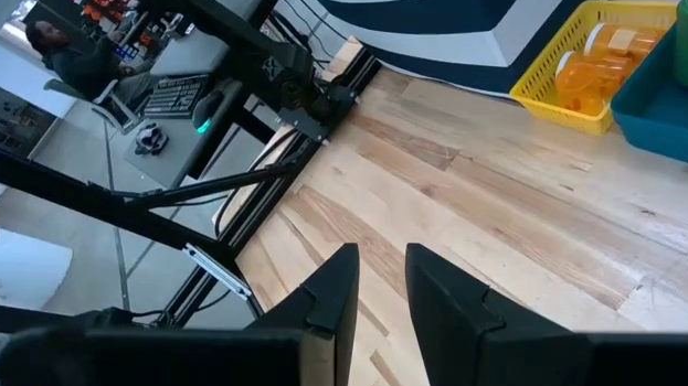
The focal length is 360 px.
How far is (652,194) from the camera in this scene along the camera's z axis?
36.3 cm

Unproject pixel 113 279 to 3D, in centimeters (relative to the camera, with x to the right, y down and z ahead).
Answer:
(-194.8, 73.2, 302.2)

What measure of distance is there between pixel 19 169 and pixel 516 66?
26.21 inches

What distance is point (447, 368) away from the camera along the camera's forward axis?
7.2 cm

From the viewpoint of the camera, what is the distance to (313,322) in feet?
0.196

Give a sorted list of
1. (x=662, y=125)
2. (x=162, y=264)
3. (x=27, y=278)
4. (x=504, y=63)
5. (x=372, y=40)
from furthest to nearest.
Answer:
(x=27, y=278), (x=162, y=264), (x=372, y=40), (x=504, y=63), (x=662, y=125)

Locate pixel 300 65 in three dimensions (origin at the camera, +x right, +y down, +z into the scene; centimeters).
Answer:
(-7.6, -22.5, 63.5)

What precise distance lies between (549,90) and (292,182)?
0.480m

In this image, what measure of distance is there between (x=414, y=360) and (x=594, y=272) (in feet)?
0.720

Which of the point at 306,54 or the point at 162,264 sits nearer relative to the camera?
the point at 306,54

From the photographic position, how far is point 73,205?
0.537 metres

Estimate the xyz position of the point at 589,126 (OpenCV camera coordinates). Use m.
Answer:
(0.280, -0.076, 0.404)

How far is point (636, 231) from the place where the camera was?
0.356 meters

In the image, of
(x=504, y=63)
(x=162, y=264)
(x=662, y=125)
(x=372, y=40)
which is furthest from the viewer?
(x=162, y=264)

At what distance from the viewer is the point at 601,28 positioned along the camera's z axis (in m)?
0.431

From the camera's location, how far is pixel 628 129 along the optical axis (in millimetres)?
367

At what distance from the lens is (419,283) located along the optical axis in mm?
89

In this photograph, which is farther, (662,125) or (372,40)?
(372,40)

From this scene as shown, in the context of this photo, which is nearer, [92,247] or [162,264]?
[162,264]

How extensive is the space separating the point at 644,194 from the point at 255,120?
4.826ft

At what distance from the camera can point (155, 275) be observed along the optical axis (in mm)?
2636

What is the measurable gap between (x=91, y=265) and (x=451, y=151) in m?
3.981

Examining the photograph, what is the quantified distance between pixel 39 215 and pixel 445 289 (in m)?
6.231
